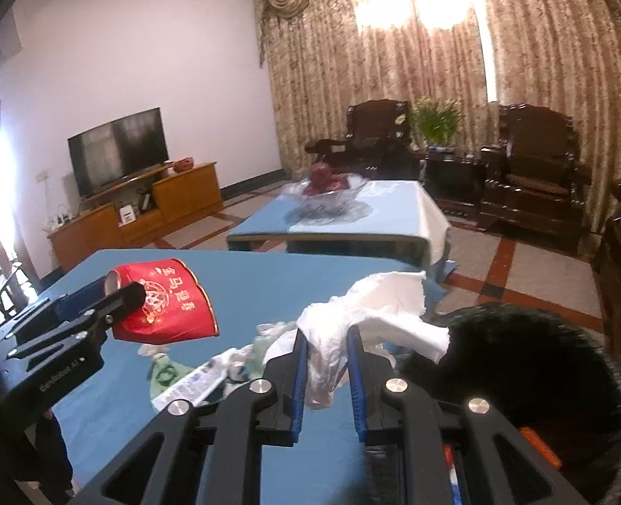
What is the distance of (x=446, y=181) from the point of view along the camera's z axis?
206.0 centimetres

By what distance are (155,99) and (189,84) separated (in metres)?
0.513

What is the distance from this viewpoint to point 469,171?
1.769 meters

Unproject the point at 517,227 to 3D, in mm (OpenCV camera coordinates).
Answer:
(1528, -209, 1578)

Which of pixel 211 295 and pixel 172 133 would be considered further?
pixel 172 133

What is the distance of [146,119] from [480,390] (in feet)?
11.017

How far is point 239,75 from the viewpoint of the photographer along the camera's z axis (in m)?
3.213

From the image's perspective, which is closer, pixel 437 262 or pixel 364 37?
pixel 437 262

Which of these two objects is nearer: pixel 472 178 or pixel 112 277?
pixel 112 277

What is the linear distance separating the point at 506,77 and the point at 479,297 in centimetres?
207.3

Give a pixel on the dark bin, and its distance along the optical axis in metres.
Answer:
(525, 360), 0.276 metres

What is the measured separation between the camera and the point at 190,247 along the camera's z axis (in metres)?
2.186

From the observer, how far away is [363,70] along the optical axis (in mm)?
2523

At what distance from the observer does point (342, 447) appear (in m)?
0.214

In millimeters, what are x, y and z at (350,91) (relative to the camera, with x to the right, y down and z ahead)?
(441, -1913, 2776)

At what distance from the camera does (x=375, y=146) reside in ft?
6.622

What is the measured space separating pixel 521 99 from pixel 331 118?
225.2cm

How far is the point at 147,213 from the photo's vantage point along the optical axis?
258.2cm
